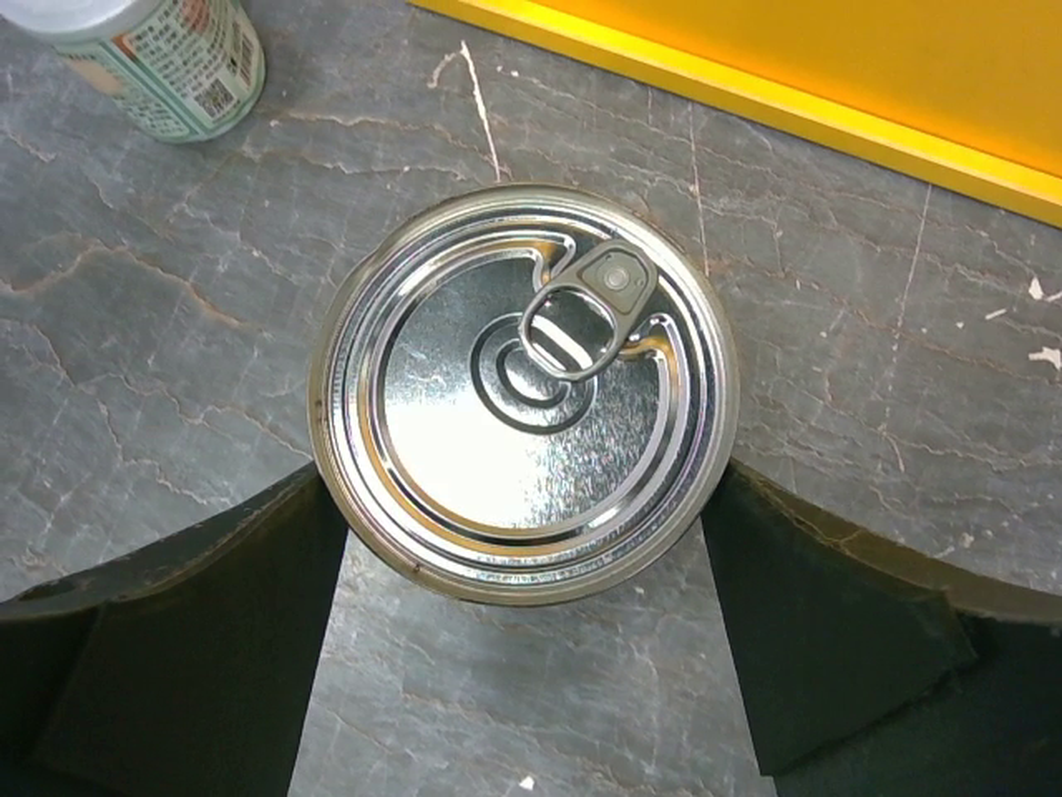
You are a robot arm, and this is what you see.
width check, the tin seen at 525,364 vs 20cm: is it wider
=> no
